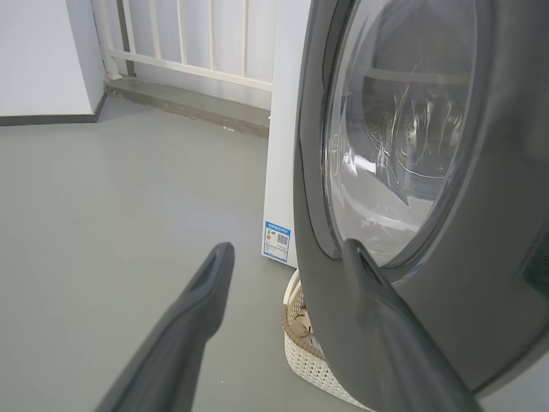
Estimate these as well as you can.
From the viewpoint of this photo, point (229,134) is 1.378 metres away.
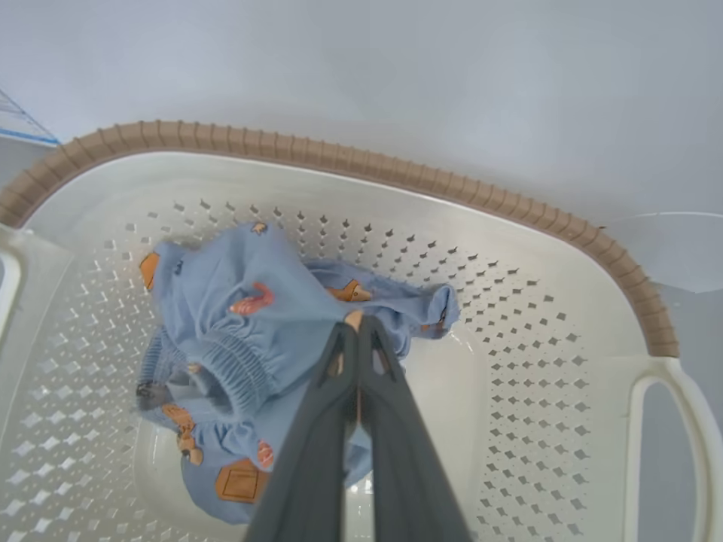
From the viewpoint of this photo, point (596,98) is 0.122 metres away.
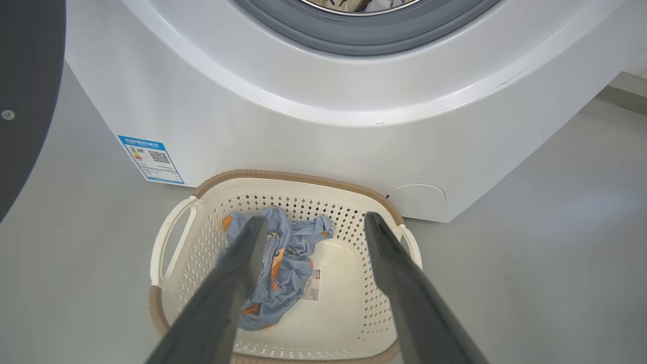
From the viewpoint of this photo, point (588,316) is 0.426 metres away.
